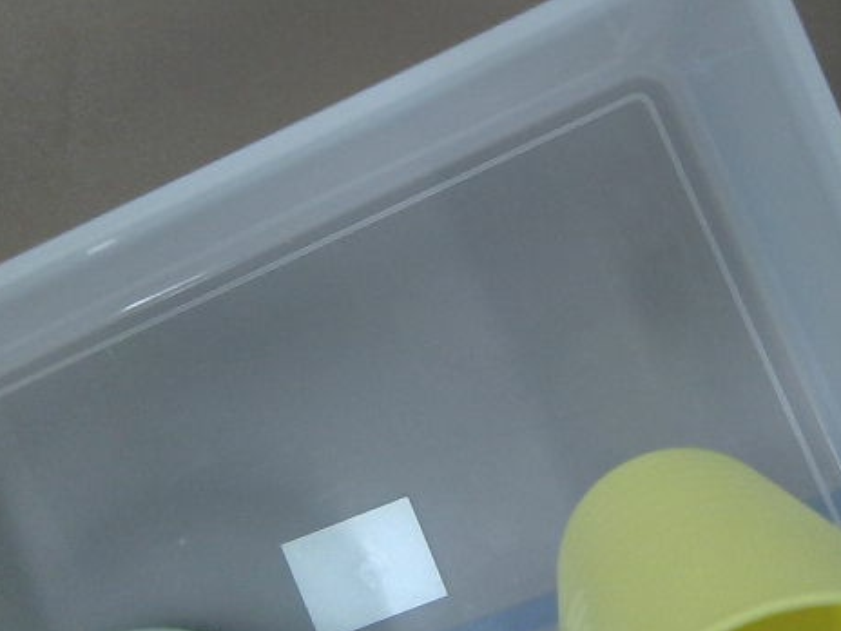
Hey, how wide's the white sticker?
around 44 millimetres
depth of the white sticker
around 271 millimetres
